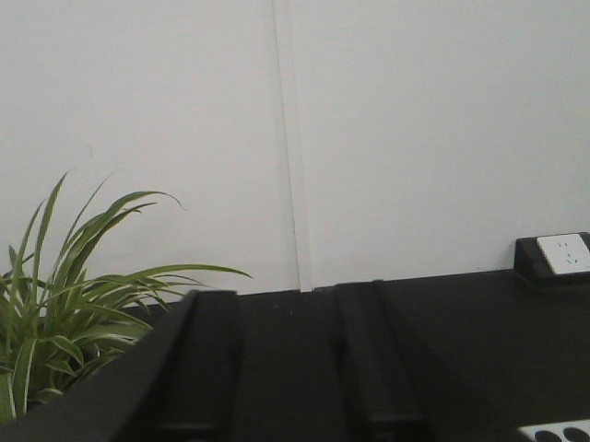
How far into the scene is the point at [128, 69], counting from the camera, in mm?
800 millimetres.
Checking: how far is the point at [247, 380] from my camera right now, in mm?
701 millimetres.
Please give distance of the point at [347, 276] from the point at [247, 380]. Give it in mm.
334 millimetres.
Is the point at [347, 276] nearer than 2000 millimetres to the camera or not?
Yes.
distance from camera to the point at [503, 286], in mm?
898 millimetres.
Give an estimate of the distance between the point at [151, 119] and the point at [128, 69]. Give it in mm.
92 millimetres.
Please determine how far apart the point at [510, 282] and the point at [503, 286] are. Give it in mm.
28 millimetres.
